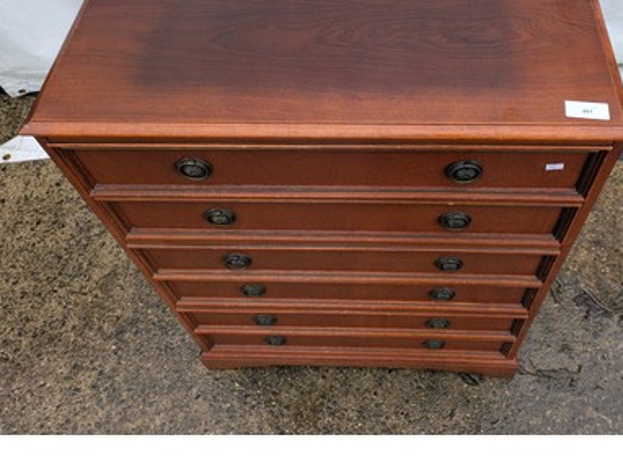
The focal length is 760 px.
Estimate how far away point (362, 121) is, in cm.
88.3
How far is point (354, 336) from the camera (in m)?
1.33
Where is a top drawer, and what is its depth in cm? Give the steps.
Location: (333, 168)
Edge pixels: (64, 149), (583, 168)
Size in pixels = √((583 − 64)² + (168 − 149)²) = 519 px
Real size ≈ 64.1 cm
Depth = focal length × real size ÷ size in pixels = 760 × 64.1 ÷ 519 = 93.9 cm
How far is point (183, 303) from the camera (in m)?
1.24
